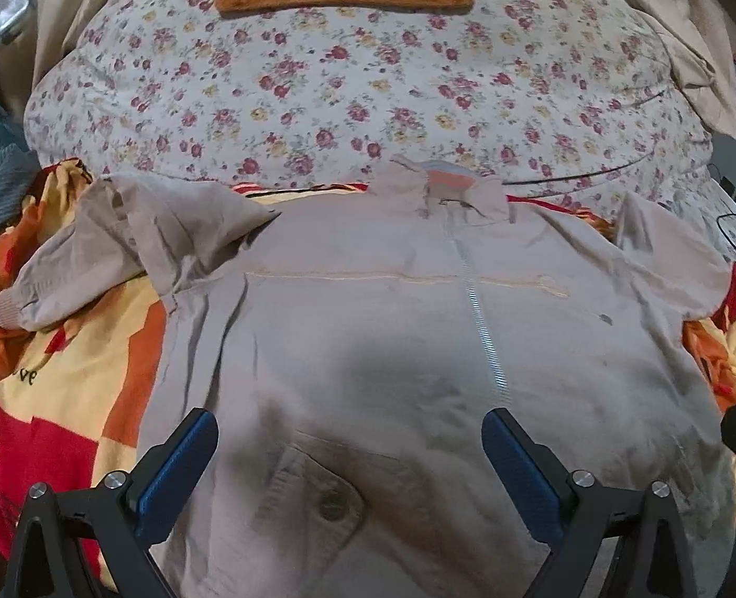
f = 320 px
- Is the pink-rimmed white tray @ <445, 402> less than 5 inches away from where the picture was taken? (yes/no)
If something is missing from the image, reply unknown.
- unknown
